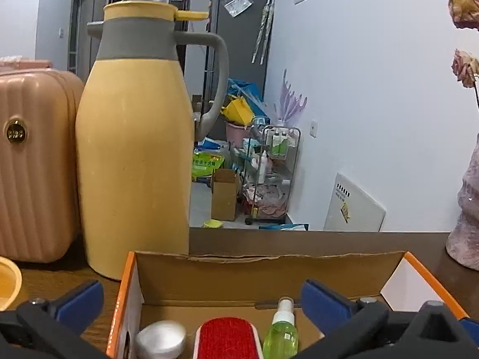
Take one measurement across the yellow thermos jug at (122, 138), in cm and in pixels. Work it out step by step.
True size: about 13.4 cm
Endpoints: (75, 132), (194, 147)
Size in the image = sqrt((194 - 75)^2 + (147 - 132)^2) = 120 px
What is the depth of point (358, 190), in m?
1.219
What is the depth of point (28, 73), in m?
0.268
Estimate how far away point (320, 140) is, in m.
1.628
